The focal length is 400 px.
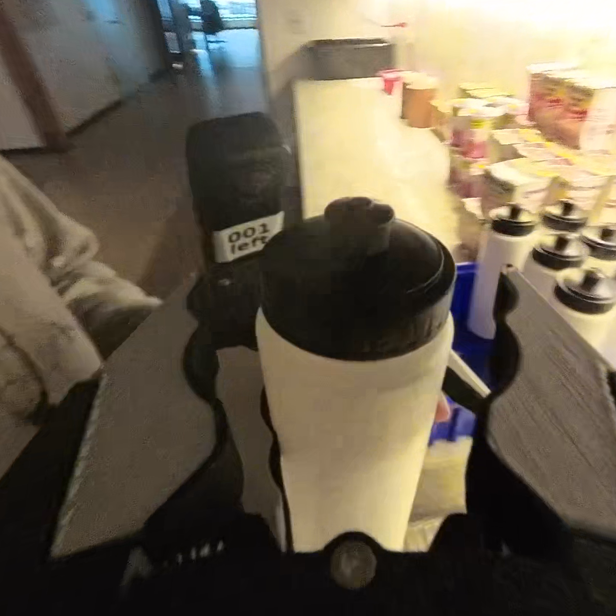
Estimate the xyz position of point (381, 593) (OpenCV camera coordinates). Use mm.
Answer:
(9, 35, 49)

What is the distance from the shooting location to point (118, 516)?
2.56 inches

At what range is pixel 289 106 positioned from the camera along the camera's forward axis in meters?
2.882

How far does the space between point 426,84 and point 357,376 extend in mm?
1743

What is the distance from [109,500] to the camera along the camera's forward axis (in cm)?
6.8

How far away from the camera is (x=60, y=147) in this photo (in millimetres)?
4590

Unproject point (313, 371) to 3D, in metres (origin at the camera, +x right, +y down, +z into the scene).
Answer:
(0.003, 0.020, 0.124)

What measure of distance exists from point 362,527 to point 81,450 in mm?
134

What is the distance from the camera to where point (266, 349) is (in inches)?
5.37

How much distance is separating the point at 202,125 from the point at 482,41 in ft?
4.772

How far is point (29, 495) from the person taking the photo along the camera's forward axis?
70 mm

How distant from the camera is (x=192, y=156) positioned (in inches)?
7.11

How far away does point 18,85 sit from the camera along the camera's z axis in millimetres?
4205

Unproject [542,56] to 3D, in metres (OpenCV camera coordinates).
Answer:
(0.583, -0.618, 0.923)

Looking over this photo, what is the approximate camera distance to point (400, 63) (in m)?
2.332
